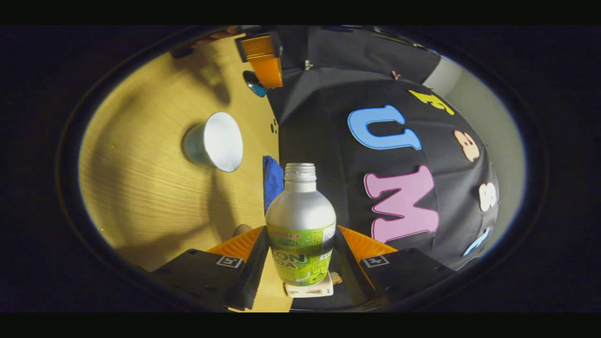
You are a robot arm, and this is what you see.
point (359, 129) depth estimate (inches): 22.2
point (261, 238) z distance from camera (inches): 4.5
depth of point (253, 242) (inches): 4.1
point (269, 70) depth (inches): 4.1
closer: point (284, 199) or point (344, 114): point (284, 199)
